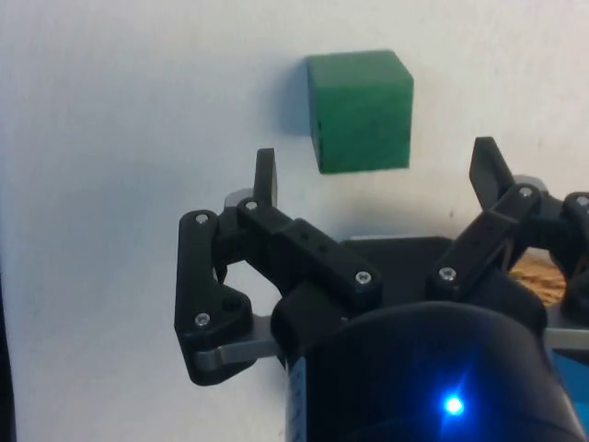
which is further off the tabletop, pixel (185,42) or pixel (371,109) Pixel (371,109)
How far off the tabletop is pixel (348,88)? 51 mm
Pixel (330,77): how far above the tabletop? 36 mm
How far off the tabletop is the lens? 320 mm
